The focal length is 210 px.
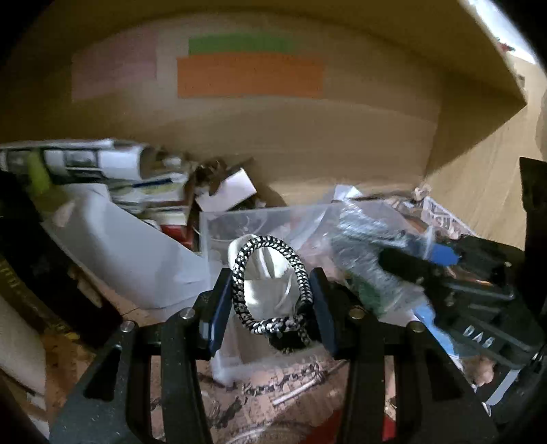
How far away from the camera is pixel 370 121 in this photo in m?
0.315

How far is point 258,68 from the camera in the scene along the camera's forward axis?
9.07 inches

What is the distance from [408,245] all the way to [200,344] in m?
0.173

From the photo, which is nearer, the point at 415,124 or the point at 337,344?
the point at 337,344

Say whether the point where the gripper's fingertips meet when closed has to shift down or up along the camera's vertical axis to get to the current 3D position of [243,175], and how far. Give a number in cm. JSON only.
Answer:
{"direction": "up", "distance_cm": 9.1}

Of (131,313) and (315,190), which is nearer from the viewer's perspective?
(131,313)

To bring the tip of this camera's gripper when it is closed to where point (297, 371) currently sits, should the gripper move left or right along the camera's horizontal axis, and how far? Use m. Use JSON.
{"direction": "right", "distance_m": 0.023}

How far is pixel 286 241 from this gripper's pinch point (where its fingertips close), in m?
0.161

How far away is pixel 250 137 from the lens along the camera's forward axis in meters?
0.292

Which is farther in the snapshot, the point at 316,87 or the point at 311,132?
the point at 311,132

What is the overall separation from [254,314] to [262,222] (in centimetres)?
15.3

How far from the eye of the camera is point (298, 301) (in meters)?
0.108

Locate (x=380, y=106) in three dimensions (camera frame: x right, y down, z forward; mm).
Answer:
(192, -203, 300)

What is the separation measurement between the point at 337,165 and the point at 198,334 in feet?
1.156

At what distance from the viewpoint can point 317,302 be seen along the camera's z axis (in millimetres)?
98

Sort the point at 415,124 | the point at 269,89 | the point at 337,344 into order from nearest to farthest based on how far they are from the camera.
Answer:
the point at 337,344, the point at 269,89, the point at 415,124

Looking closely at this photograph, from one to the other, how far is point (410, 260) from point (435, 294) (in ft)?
0.134

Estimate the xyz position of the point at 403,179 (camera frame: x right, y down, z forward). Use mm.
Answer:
(306, -95, 417)

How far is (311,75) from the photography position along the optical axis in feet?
0.825

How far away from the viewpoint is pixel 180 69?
20.3cm

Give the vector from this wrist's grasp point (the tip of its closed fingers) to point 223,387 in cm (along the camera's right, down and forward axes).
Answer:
(-4.5, 11.9, 1.3)

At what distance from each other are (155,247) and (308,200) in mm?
278

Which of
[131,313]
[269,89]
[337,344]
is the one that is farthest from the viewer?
[269,89]

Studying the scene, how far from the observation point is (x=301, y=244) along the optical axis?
299mm

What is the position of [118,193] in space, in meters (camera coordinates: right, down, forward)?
(-0.152, -0.026, 0.164)

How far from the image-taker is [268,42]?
208 mm

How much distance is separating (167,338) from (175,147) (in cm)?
27.7
